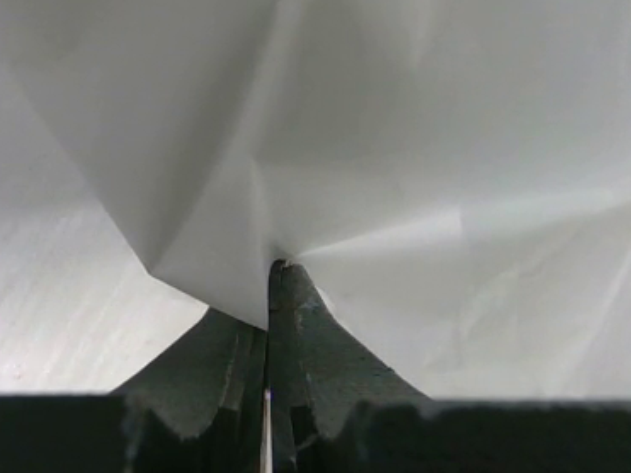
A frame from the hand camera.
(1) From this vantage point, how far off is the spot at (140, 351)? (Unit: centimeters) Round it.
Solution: The spot at (140, 351) sits 18 centimeters from the camera.
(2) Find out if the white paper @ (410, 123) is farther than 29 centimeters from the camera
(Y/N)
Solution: N
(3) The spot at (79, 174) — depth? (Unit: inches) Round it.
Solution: Looking through the camera, the spot at (79, 174) is about 5 inches away.
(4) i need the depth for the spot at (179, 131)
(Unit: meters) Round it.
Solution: The spot at (179, 131) has a depth from the camera of 0.15 meters.
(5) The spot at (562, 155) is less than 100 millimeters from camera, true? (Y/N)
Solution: N
